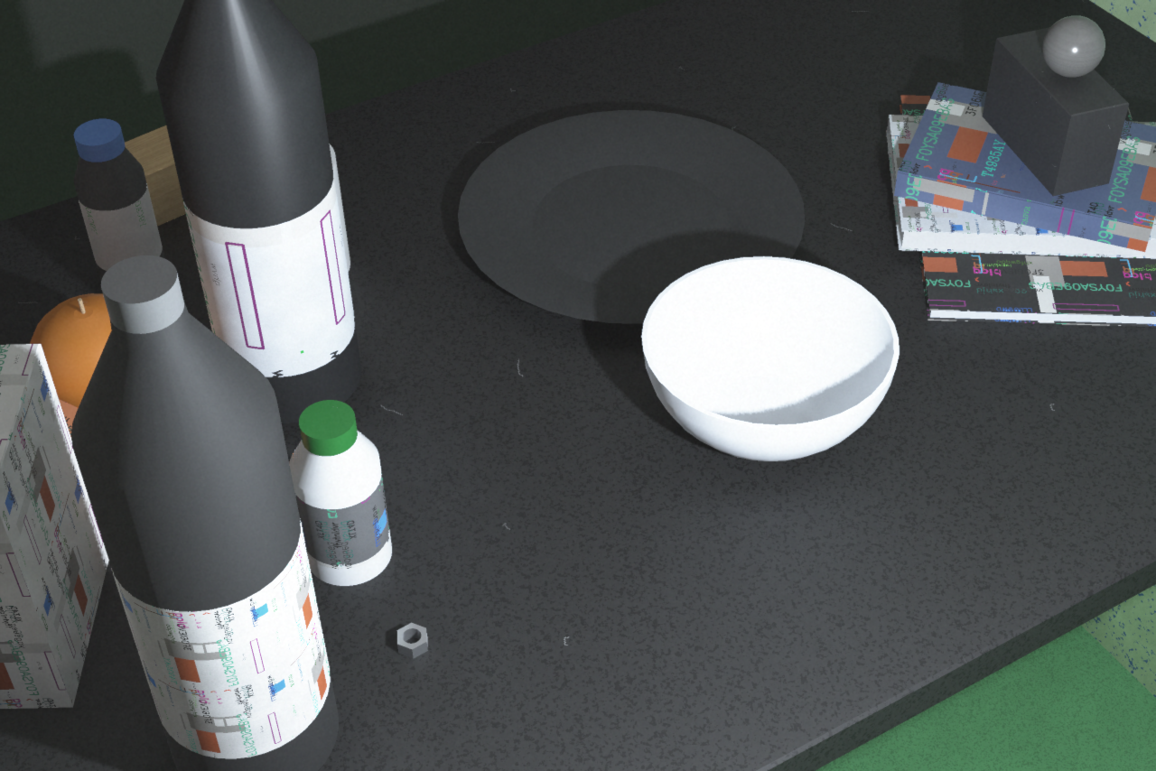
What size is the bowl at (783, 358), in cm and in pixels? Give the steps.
Physical span ≈ 15.2 cm
Endpoints: (645, 358), (897, 358)
Span in pixels = 897 - 645 = 252 px
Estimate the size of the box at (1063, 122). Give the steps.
Physical span ≈ 11.6 cm
Endpoints: (993, 52), (1111, 170)
Span in pixels = sqrt((1111 - 993)^2 + (170 - 52)^2) = 167 px
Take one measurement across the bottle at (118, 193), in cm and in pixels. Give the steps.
Physical span ≈ 4.5 cm
Endpoints: (79, 204), (147, 186)
Span in pixels = sqrt((147 - 79)^2 + (204 - 186)^2) = 70 px
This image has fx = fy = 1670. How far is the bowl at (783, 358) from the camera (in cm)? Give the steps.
Depth = focal length * physical span / span in pixels = 1670 * 15.2 / 252 = 100.7 cm
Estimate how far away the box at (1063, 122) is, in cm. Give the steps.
Depth = focal length * physical span / span in pixels = 1670 * 11.6 / 167 = 116.0 cm
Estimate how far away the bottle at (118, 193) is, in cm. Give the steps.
Depth = focal length * physical span / span in pixels = 1670 * 4.5 / 70 = 107.4 cm
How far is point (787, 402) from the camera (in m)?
1.048
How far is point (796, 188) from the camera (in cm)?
118.6
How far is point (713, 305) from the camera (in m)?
1.064
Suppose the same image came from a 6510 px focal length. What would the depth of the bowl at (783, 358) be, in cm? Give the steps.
Depth = focal length * physical span / span in pixels = 6510 * 15.2 / 252 = 392.7 cm
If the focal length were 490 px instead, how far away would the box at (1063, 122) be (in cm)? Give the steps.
Depth = focal length * physical span / span in pixels = 490 * 11.6 / 167 = 34.0 cm
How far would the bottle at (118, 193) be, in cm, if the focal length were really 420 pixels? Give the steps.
Depth = focal length * physical span / span in pixels = 420 * 4.5 / 70 = 27.0 cm
